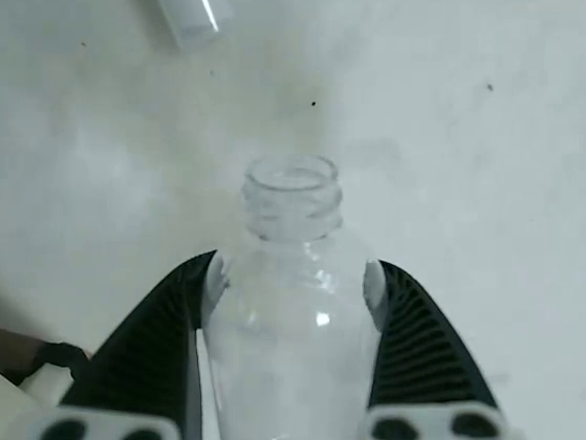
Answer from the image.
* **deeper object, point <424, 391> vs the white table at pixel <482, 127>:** the white table at pixel <482, 127>
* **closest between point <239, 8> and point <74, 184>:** point <239, 8>
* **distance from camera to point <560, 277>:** 167 millimeters
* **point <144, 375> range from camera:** 89 millimeters
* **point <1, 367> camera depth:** 210 millimeters
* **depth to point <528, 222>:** 160 millimeters
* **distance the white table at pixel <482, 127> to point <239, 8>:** 83 millimeters
